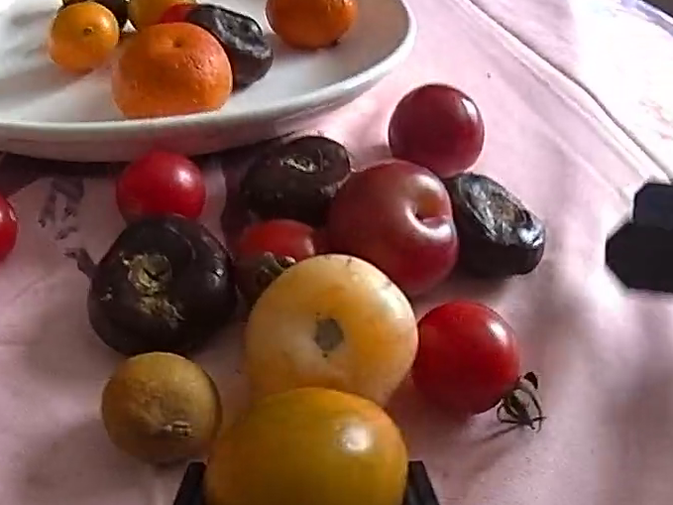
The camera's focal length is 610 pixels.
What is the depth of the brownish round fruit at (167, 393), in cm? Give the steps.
Actual size ~ 2.6 cm
Endpoints: (138, 459), (184, 358)
Size in the image = sqrt((184 - 138)**2 + (459 - 358)**2) = 111 px
Distance = focal length * actual size / size in the image = 610 * 2.6 / 111 = 14.3 cm
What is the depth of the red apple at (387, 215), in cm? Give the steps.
Actual size ~ 3.9 cm
Endpoints: (340, 189), (457, 254)
Size in the image = sqrt((457 - 340)**2 + (254 - 189)**2) = 134 px
Distance = focal length * actual size / size in the image = 610 * 3.9 / 134 = 17.8 cm
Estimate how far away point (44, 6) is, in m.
0.312
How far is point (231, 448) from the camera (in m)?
0.104
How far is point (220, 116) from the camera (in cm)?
19.5
